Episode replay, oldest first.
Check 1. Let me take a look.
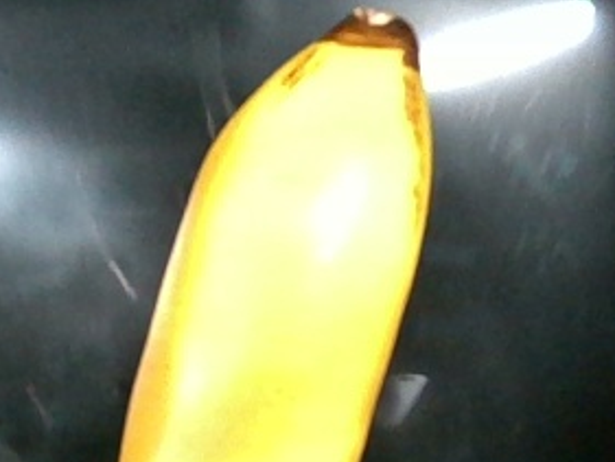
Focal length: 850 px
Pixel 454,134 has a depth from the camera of 16.4 cm.
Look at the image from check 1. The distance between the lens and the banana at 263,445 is 12.0 cm.
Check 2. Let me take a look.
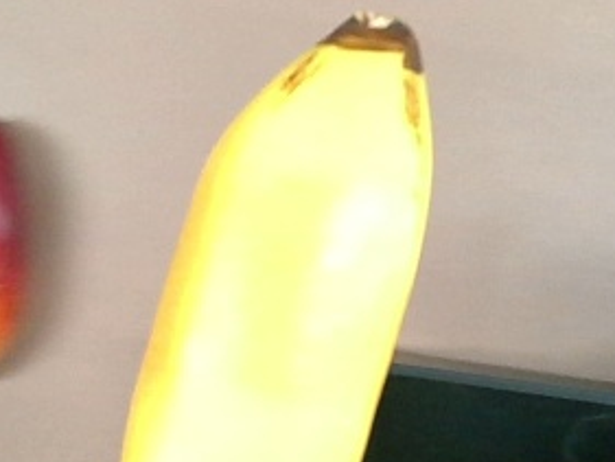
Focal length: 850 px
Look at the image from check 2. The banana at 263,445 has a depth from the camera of 12.0 cm.
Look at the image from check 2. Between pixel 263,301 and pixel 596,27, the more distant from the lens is pixel 596,27.
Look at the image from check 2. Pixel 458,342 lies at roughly 41.0 cm from the camera.
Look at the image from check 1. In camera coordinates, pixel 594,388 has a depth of 16.8 cm.
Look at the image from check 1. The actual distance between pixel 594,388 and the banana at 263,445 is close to 7.9 cm.
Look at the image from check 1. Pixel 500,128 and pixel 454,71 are 1.4 cm apart.
